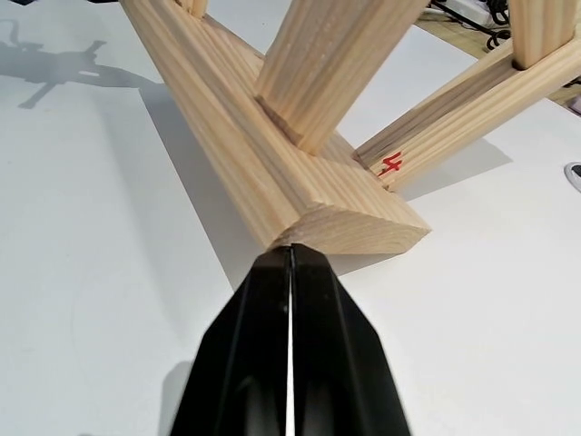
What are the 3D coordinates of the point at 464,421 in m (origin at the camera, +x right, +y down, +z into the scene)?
(0.085, 0.091, 0.133)

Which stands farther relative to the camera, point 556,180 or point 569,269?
point 556,180

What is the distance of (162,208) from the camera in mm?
189

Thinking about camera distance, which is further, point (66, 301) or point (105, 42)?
point (105, 42)

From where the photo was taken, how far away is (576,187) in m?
0.248

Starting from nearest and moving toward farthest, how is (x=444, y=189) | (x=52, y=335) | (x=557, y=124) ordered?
(x=52, y=335) < (x=444, y=189) < (x=557, y=124)

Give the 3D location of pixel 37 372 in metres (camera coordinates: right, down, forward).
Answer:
(-0.119, 0.065, 0.128)

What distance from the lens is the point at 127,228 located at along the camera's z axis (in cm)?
17.7

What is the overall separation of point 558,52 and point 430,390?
0.197 meters

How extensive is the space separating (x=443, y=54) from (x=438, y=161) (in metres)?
0.309

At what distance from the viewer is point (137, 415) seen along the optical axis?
0.122 metres

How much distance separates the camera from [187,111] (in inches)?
5.69

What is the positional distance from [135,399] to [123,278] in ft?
0.212

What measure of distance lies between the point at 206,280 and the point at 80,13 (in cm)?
43.5

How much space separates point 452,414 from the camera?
0.443 ft

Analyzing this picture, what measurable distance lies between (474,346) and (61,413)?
0.209m

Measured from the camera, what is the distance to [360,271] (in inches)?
6.97

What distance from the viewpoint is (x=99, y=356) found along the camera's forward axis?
13.4cm

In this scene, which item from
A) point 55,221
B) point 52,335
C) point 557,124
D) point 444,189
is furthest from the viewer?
point 557,124

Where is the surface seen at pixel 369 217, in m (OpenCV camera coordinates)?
(0.036, -0.008, 0.123)

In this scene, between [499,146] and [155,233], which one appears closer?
[155,233]

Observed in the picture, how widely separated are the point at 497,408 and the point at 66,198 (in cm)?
28.4

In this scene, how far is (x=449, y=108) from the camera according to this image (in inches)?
6.74
